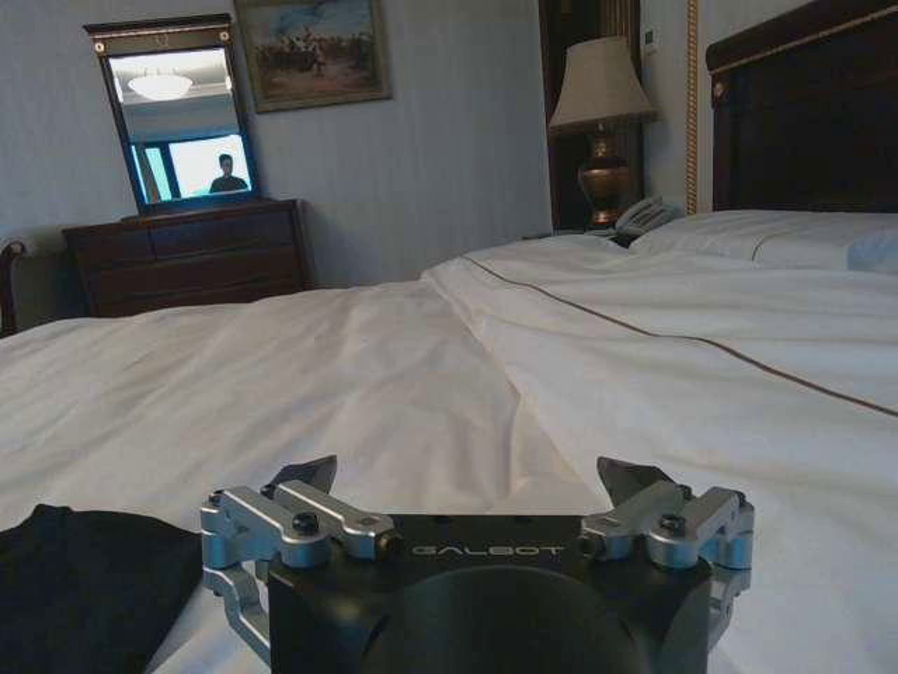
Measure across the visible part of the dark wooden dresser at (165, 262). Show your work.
Actual size ≈ 111.5 cm
Opposite edges: (80, 274), (301, 245)
Size in pixels = √((301 − 80)² + (274 − 245)²) = 223 px
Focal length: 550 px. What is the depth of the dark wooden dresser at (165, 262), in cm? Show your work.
Depth = focal length × actual size ÷ size in pixels = 550 × 111.5 ÷ 223 = 275.0 cm
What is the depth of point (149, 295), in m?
2.85
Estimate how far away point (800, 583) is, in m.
0.26
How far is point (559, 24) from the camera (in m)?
3.19
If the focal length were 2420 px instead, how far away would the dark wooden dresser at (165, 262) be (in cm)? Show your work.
Depth = focal length × actual size ÷ size in pixels = 2420 × 111.5 ÷ 223 = 1210.0 cm
